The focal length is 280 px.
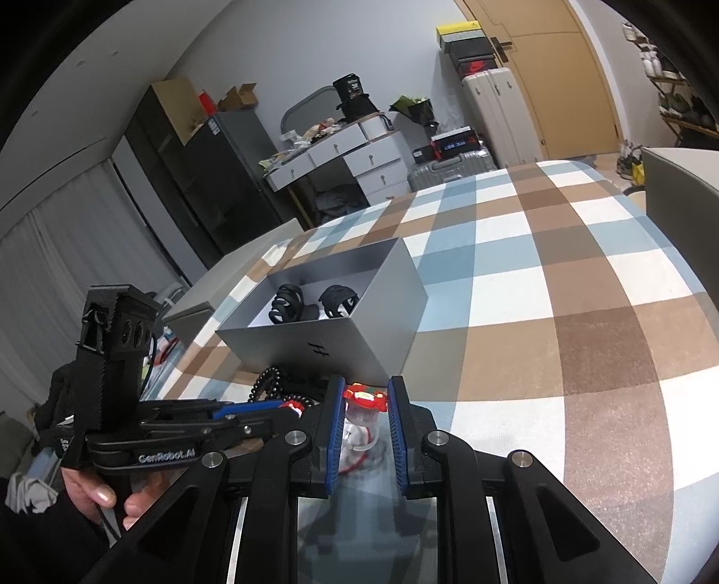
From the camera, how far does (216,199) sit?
1978 mm

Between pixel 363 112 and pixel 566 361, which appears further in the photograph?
pixel 363 112

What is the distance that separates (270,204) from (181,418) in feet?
6.672

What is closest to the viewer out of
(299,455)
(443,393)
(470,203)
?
(299,455)

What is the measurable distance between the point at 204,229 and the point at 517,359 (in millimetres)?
2871

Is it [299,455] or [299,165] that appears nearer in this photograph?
[299,455]

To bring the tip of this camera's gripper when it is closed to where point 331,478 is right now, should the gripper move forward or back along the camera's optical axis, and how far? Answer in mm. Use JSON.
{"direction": "back", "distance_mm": 60}

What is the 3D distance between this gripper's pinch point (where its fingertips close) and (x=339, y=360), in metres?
0.058

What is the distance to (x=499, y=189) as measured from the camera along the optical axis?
36.7cm

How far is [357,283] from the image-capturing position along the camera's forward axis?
262 millimetres

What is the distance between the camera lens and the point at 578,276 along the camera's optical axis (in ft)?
0.557

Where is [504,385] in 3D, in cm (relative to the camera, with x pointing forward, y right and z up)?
(14.3, 7.9, -4.3)

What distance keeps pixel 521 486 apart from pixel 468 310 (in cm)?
16.5

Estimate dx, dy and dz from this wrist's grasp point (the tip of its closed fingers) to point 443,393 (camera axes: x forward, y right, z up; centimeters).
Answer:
(3.1, 4.5, -1.4)

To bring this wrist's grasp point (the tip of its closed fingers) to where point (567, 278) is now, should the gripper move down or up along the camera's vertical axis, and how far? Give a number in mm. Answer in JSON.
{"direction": "up", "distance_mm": 63}

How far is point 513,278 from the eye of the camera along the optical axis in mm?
207

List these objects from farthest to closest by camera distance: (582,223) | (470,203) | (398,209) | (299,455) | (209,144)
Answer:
1. (209,144)
2. (398,209)
3. (470,203)
4. (582,223)
5. (299,455)

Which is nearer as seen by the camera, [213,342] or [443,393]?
[443,393]

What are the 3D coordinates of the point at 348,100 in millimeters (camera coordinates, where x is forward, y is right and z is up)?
(1331, -115, 1290)

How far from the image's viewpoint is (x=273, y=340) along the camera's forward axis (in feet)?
0.677

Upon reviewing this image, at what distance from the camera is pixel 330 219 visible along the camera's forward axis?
198.9cm

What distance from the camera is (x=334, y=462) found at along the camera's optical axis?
7.4cm

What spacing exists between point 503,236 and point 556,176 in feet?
0.675

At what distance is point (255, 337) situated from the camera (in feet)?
0.709

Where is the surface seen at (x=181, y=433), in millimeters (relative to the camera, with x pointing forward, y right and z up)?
(118, -104, -68)

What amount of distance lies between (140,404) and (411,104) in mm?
1899

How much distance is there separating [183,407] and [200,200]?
102.24 inches
